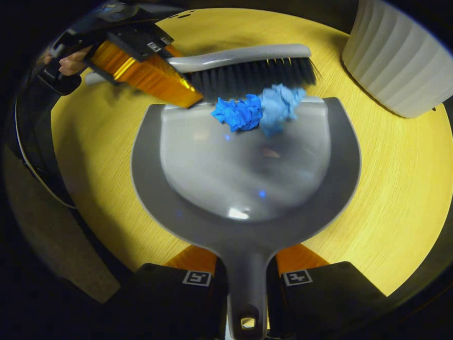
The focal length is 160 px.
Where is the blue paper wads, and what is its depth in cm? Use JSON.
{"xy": [255, 111], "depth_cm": 16.6}
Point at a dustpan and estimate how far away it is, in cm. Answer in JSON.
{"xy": [243, 177], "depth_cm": 16.7}
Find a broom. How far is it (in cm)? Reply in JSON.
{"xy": [247, 66], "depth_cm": 15.0}
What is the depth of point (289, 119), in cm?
17.6
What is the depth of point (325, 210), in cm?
12.2
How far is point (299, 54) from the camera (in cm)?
13.3
